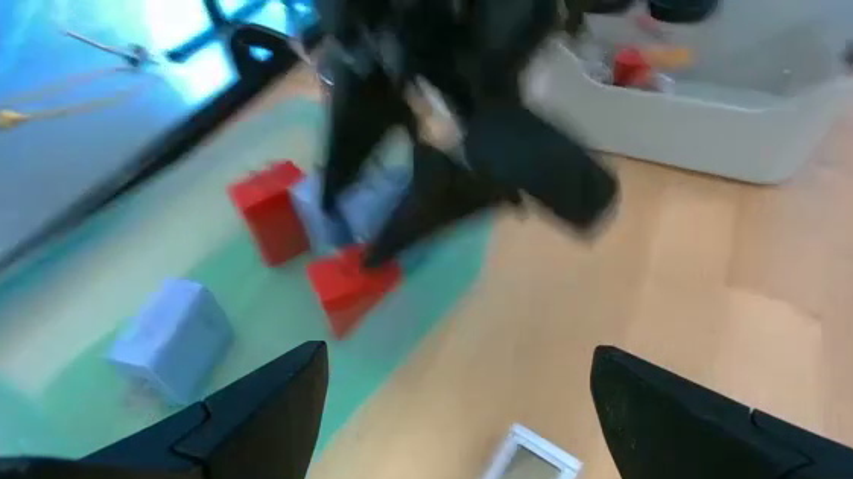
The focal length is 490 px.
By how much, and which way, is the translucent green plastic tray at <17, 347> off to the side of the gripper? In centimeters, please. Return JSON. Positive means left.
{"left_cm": 26.3}

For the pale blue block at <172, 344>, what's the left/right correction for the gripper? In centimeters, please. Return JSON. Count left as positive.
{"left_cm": 13.4}

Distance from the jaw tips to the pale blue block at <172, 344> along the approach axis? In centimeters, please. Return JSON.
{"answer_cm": 12.9}

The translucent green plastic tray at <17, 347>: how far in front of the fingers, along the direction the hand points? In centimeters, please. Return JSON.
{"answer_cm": 18.0}

